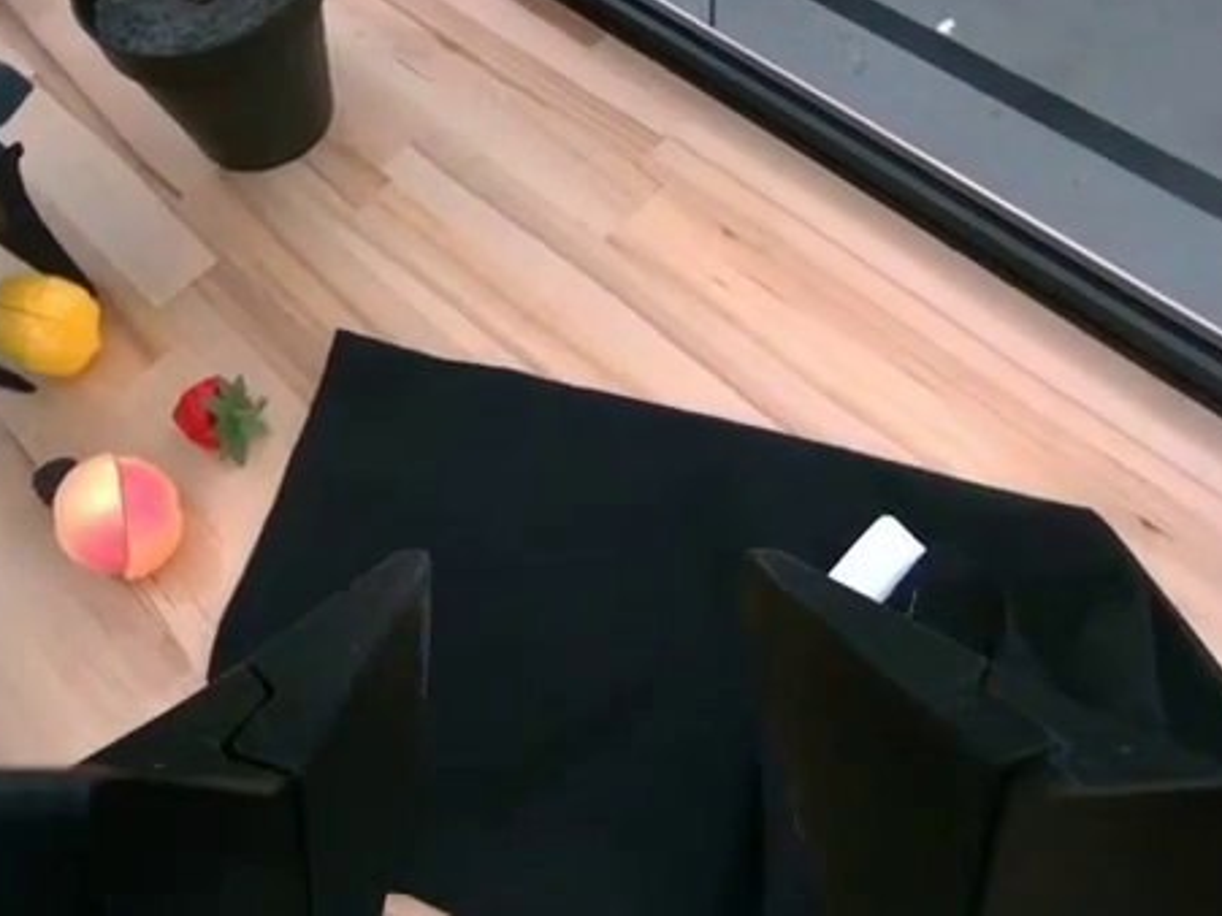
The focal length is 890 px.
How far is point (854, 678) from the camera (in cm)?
8.0
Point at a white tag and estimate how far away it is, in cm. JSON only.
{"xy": [876, 565], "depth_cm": 36.1}
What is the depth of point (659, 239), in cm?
44.6
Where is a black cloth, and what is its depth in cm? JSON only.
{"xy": [586, 500], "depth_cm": 38.8}
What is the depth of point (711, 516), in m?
0.379
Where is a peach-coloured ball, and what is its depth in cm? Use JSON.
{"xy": [117, 497], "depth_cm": 36.2}
